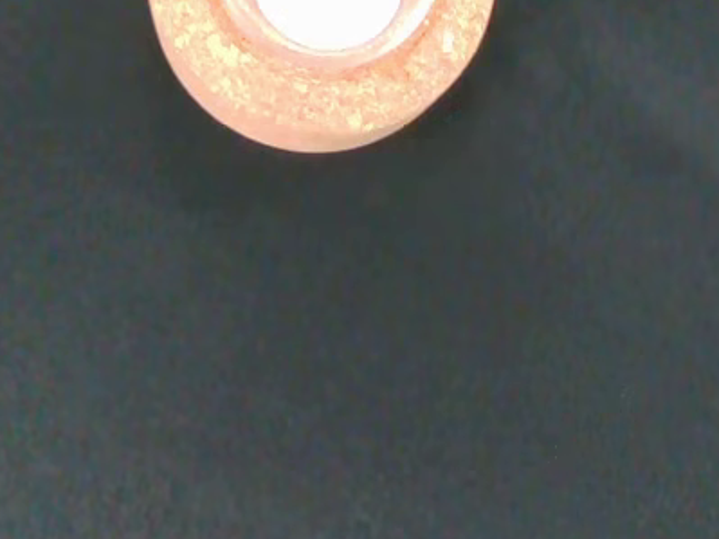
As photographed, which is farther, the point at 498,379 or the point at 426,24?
the point at 498,379

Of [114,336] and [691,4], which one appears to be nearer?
[114,336]

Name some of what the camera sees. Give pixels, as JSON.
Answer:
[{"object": "cork ring", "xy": [206, 49]}]

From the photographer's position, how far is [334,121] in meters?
0.245

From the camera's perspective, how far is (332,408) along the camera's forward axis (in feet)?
0.883

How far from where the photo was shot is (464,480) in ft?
0.895

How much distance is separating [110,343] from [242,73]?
7.2cm

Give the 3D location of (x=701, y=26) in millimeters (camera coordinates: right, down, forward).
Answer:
(90, -64, 285)

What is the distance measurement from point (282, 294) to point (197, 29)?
67 mm

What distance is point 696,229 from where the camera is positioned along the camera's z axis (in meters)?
0.283

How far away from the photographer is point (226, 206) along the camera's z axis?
0.267 meters

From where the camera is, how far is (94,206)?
0.263m

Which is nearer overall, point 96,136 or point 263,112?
point 263,112

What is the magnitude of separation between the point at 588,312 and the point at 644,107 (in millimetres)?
56

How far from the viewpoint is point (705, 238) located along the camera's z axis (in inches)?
11.16

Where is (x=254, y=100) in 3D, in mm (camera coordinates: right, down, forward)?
(-23, -38, 243)

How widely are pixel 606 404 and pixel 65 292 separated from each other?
13.5 centimetres

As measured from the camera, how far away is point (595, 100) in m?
0.281
